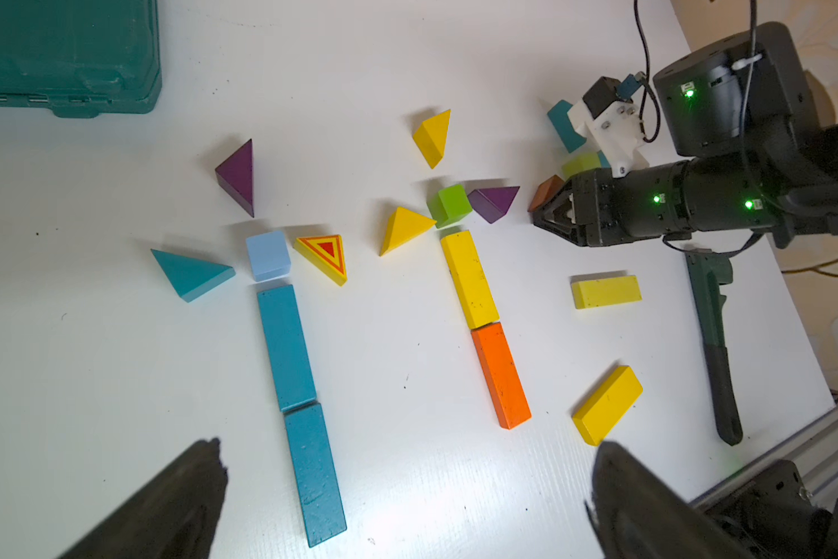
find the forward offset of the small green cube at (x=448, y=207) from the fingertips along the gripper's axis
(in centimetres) Roughly 28.5 cm
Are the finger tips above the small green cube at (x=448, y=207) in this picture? No
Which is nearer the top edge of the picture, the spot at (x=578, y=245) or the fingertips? The spot at (x=578, y=245)
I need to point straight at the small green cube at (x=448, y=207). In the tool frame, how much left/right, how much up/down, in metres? Right by 0.040 m, down by 0.047 m
